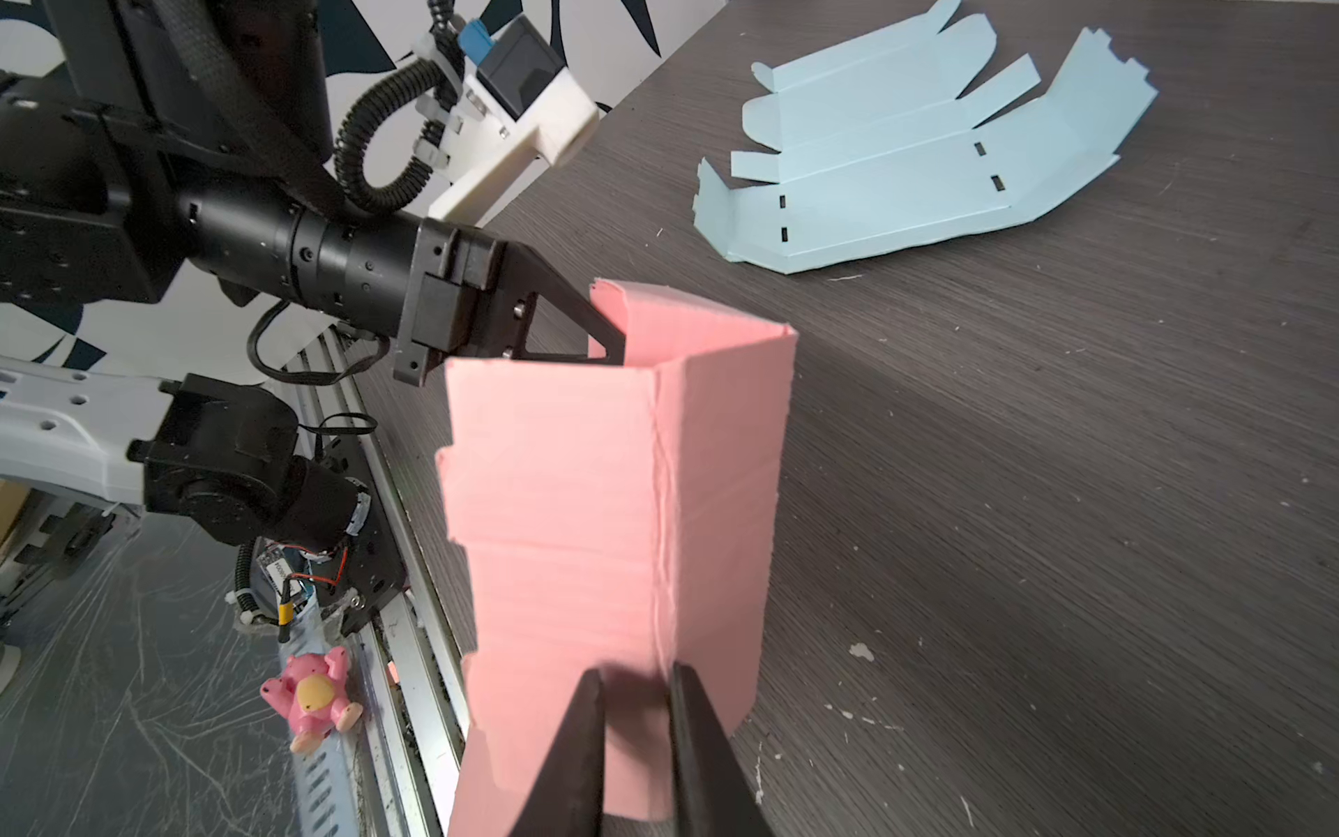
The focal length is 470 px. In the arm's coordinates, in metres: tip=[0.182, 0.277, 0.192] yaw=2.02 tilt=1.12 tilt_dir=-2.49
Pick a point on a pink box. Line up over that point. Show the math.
Pink box: pixel (581, 506)
Spot straight below the gripper: (648, 689)
Error right in the image ≈ -0.003 m
Error up in the image ≈ 0.026 m
Image right, in the arm's axes = (cos(yaw), sin(yaw)) = (cos(2.02), sin(2.02)) = (-0.434, 0.901)
Image up, in the arm's axes = (-sin(yaw), cos(yaw)) = (-0.901, -0.434)
Move = error right * image right + error up * image up = -0.003 * (-0.434, 0.901) + 0.026 * (-0.901, -0.434) = (-0.022, -0.014) m
New position = tip + move = (0.182, 0.277) + (-0.022, -0.014) = (0.160, 0.263) m
Distance to move = sqrt((-0.022)^2 + (-0.014)^2) = 0.026 m
Lined up already (within 0.02 m)? 0.026 >= 0.02, so no
